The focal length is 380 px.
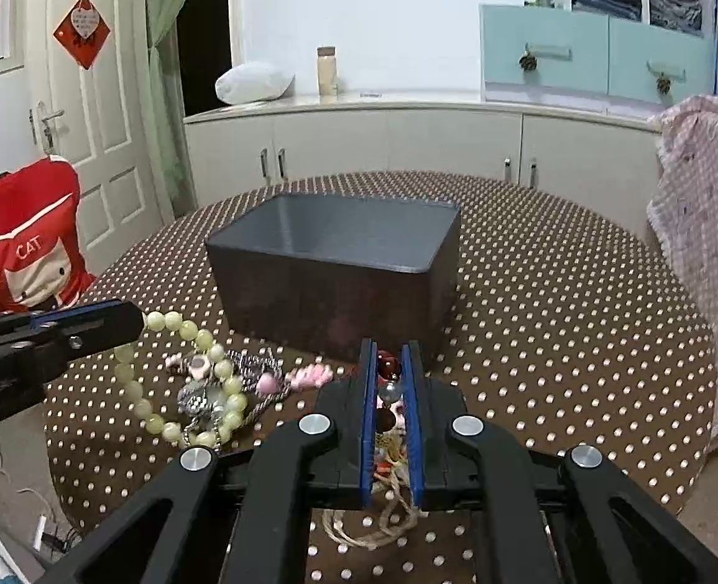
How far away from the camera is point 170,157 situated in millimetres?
2162

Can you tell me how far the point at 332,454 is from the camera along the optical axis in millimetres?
71

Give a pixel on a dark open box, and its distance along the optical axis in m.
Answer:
[339, 274], 0.191 m

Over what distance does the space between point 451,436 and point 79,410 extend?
0.768 ft

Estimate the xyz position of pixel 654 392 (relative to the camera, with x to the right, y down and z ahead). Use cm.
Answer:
(16.7, 6.3, 16.7)

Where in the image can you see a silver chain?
[205,398]

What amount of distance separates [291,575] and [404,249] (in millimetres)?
167

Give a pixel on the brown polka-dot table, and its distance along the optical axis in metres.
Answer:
(544,299), 0.255 metres

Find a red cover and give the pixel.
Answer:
[22,249]

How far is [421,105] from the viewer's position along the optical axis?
92.1 centimetres

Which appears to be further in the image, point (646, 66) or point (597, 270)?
point (646, 66)

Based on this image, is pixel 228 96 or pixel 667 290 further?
pixel 228 96

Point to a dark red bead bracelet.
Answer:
[386, 366]

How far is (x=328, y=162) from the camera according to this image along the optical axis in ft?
3.615

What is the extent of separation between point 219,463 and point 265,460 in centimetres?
1.0

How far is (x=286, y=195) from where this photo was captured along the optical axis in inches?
11.30

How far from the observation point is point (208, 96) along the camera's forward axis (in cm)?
205.1

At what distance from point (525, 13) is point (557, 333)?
982mm

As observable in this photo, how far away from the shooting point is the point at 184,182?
7.636 feet

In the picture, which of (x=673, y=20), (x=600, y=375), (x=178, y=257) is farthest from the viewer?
(x=673, y=20)

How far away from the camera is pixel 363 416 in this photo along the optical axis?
0.080 metres

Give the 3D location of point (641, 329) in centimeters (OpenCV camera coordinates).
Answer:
(18.9, 3.0, 20.8)
